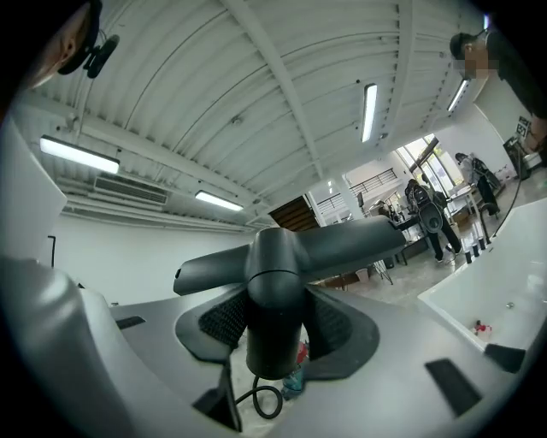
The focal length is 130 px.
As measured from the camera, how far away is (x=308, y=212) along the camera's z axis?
13.447 feet

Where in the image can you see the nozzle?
(282, 257)

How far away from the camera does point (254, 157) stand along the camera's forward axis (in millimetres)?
2120

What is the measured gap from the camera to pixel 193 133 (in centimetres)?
135.0

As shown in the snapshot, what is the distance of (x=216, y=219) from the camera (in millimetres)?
3470

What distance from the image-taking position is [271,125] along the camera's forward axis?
164.3 centimetres

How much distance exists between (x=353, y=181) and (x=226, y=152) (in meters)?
3.591

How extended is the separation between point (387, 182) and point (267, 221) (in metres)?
4.072

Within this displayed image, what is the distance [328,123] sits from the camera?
5.899 ft

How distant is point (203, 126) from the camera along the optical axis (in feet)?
4.310

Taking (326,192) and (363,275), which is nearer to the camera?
(363,275)

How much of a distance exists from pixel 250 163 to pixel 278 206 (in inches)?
66.74

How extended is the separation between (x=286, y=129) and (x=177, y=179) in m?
2.005

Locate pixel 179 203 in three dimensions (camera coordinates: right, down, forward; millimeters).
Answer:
(-2041, -407, 2359)

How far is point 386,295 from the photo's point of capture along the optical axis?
1.470 meters

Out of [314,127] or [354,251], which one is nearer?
[354,251]

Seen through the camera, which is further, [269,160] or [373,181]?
[373,181]

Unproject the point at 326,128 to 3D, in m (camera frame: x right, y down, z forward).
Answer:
(0.882, -1.637, 1.893)
